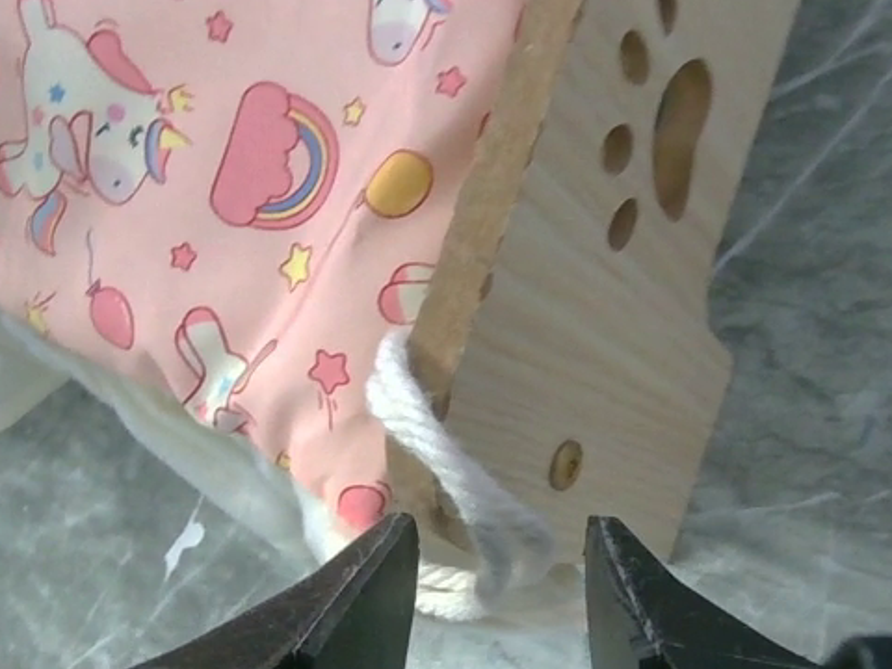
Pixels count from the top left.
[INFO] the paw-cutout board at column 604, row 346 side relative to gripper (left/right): right
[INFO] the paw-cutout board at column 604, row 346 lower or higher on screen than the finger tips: higher
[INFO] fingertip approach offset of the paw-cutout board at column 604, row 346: 53 mm
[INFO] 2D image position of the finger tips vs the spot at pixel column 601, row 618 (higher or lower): higher
